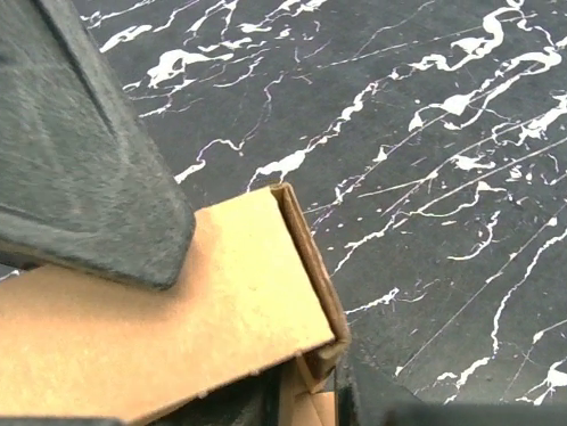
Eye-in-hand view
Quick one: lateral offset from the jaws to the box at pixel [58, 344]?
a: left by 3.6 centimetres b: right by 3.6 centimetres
a: left by 3.6 centimetres
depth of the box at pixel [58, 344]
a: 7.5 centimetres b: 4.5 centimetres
a: 7.5 centimetres
